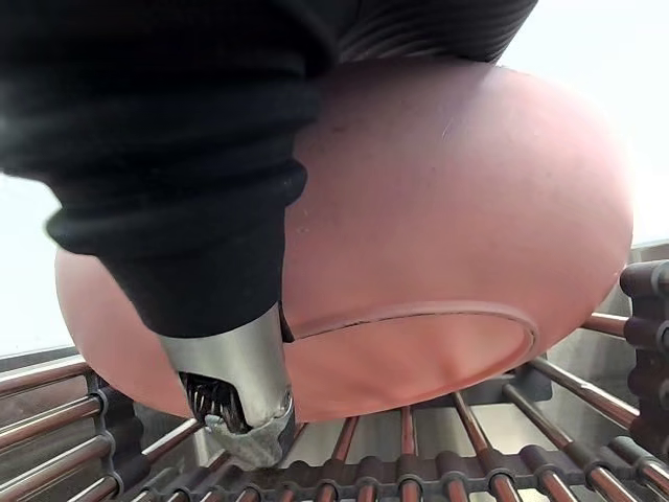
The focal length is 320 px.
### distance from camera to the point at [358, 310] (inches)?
It's about 3.3 in away.

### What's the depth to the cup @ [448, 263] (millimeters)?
About 84 mm from the camera.

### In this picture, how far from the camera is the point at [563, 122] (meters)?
The depth is 0.072 m.

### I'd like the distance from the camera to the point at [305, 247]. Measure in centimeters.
8.4 cm, roughly.

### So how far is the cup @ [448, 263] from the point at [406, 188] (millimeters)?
They're about 23 mm apart.

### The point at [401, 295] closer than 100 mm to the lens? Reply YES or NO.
YES

